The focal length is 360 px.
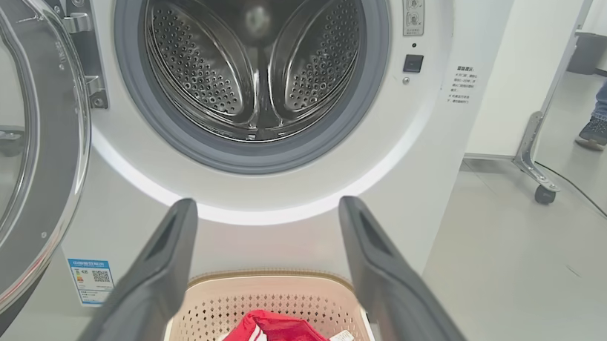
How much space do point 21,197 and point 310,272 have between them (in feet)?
1.235

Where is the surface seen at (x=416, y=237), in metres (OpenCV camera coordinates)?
(0.168, 0.100, 0.558)

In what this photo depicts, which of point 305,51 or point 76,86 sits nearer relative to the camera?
point 76,86

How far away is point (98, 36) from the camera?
37.9 centimetres

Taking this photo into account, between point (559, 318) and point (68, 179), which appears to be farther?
point (559, 318)

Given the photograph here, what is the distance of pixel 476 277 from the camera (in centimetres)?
83.8

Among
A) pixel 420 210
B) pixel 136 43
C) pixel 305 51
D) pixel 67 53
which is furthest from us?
pixel 305 51

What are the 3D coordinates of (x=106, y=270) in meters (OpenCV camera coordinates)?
(-0.300, 0.154, 0.521)

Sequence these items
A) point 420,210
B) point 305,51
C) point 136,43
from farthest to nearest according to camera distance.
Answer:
point 305,51 → point 420,210 → point 136,43

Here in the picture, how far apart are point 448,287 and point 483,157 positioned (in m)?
0.616

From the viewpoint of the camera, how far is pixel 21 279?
0.264 metres

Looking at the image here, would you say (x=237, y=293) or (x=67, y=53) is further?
(x=237, y=293)

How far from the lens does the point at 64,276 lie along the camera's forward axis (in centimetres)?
52.2

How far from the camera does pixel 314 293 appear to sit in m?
0.534

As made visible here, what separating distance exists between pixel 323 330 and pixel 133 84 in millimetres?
422

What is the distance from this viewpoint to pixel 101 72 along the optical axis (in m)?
0.391

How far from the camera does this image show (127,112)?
0.419 meters

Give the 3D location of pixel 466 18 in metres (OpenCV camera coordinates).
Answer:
(0.172, -0.161, 0.397)

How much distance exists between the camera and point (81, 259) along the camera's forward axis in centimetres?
50.7

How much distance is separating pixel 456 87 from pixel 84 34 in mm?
427

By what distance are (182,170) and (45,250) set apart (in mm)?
209

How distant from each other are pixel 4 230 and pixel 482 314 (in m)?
0.806

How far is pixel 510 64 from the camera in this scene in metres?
1.072
